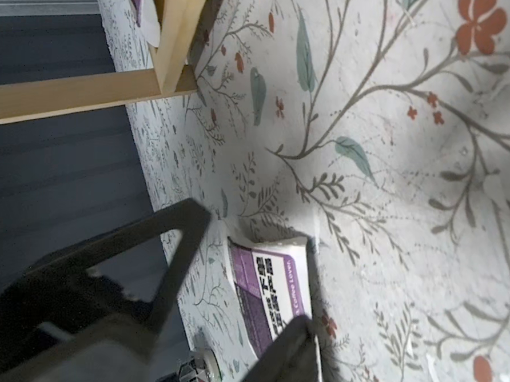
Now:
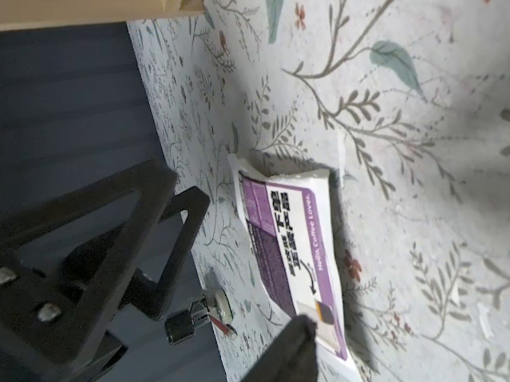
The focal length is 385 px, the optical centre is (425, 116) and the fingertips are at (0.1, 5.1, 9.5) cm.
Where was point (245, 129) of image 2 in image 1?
[234, 197]
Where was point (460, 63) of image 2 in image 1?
[399, 161]
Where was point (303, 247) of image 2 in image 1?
[285, 308]
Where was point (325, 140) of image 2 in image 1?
[302, 211]
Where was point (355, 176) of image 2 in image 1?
[328, 244]
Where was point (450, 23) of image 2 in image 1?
[390, 131]
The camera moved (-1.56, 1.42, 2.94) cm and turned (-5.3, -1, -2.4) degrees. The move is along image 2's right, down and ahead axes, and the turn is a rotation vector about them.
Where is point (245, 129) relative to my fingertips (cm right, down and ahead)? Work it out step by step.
In image 1: (234, 197)
Lens distortion: small, but non-square pixels can throw off triangulation
Estimated depth: about 24.9 cm
Right of the camera = (x - centre x) * depth / focal length = (245 - 425) * 24.9 / 385 = -11.6 cm
Down from the camera = (y - centre y) * depth / focal length = (129 - 116) * 24.9 / 385 = 0.8 cm
From the fingertips = (right, down, depth) - fingertips = (-11.6, 0.8, 24.9) - (0.1, 5.1, 9.5) = (-11.7, -4.3, 15.4) cm
If I closed now, would that point be between the fingertips? no
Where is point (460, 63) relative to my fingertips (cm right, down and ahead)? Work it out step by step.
In image 1: (399, 161)
Lens distortion: small, but non-square pixels can throw off triangulation
Estimated depth: about 9.8 cm
Right of the camera = (x - centre x) * depth / focal length = (460 - 425) * 9.8 / 385 = 0.9 cm
Down from the camera = (y - centre y) * depth / focal length = (63 - 116) * 9.8 / 385 = -1.3 cm
From the fingertips = (right, down, depth) - fingertips = (0.9, -1.3, 9.8) - (0.1, 5.1, 9.5) = (0.8, -6.4, 0.3) cm
If I closed now, would that point be between the fingertips? no
